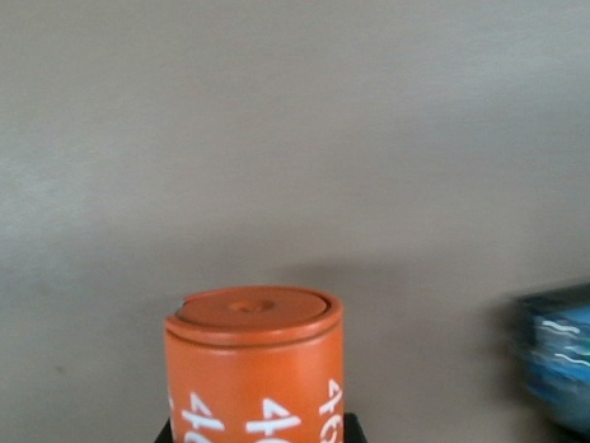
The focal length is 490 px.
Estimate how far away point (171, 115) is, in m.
0.170
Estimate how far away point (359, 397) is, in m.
0.188
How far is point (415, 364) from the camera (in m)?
0.186
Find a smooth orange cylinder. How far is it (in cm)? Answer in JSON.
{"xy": [254, 354], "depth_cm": 10.7}
